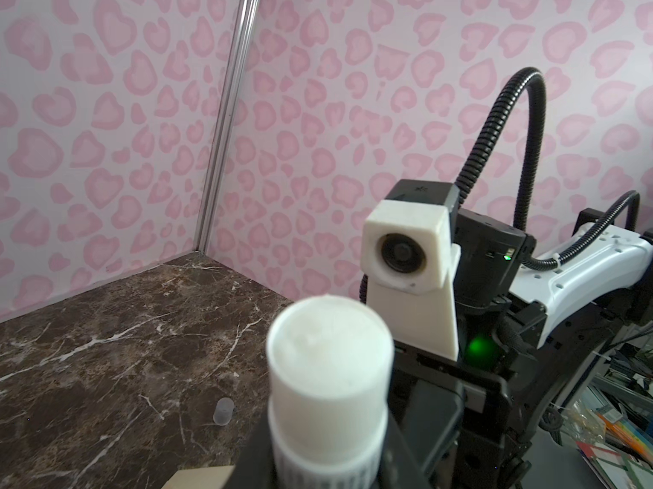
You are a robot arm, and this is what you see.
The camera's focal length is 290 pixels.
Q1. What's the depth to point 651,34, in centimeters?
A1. 53.9

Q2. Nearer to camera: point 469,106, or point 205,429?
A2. point 205,429

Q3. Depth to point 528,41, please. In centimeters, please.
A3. 59.2

